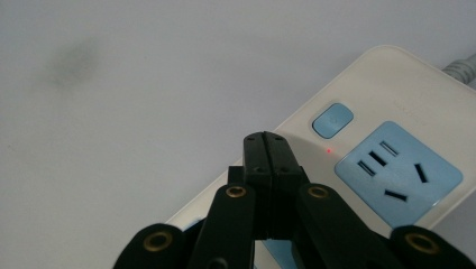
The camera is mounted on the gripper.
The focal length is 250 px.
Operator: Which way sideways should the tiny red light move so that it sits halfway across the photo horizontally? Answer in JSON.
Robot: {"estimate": "left"}
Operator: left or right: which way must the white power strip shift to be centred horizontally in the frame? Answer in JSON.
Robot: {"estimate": "left"}
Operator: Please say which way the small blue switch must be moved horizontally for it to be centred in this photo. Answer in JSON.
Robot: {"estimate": "left"}
